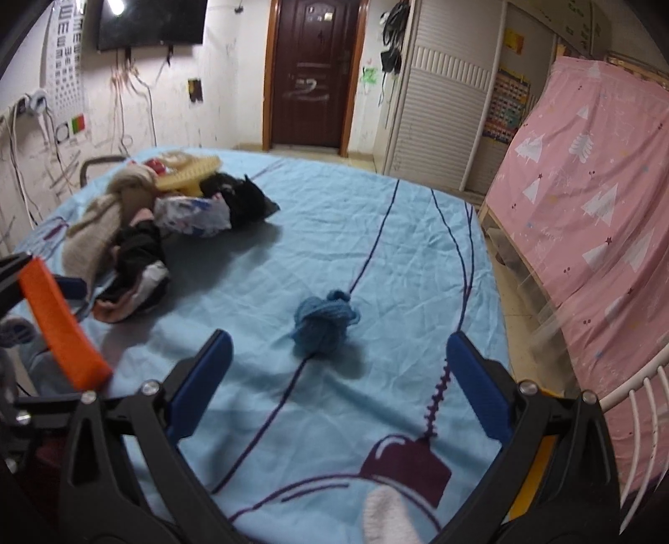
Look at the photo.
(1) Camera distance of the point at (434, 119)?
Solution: roughly 168.6 cm
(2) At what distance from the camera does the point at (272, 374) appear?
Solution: roughly 11.7 cm
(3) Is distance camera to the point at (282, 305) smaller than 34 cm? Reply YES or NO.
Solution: YES
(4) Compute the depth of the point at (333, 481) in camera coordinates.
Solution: roughly 8.5 cm
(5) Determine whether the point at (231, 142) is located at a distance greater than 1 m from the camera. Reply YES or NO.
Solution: YES
